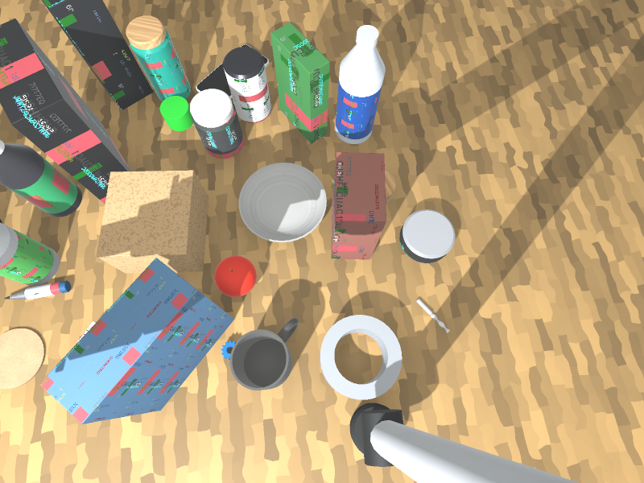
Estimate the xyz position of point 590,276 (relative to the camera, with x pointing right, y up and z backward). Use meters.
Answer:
(0.442, -0.058, -0.659)

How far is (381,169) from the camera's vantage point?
0.530 metres

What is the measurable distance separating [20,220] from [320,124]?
53.6cm

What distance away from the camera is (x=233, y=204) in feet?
2.272

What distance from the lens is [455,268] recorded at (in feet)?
2.165

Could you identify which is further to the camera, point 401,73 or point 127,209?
point 401,73

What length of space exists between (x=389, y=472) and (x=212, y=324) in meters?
0.321

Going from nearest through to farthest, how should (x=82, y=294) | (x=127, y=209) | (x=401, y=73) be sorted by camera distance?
(x=127, y=209) → (x=82, y=294) → (x=401, y=73)

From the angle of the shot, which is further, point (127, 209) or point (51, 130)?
point (127, 209)

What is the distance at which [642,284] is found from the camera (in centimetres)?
65.5

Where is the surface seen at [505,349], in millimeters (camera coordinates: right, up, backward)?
(283, -167, -617)

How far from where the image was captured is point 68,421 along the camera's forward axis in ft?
1.885

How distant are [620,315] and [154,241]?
727 mm

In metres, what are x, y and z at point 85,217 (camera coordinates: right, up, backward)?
(-0.401, 0.040, -0.680)

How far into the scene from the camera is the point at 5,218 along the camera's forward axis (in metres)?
0.677

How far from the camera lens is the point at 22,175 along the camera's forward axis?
567mm

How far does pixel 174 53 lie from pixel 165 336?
492 mm

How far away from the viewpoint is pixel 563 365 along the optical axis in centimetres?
61.1

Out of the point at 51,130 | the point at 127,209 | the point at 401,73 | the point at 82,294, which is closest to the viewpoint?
the point at 51,130

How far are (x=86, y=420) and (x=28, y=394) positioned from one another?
286 mm

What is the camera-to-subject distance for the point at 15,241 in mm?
558

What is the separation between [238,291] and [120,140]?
0.381 metres
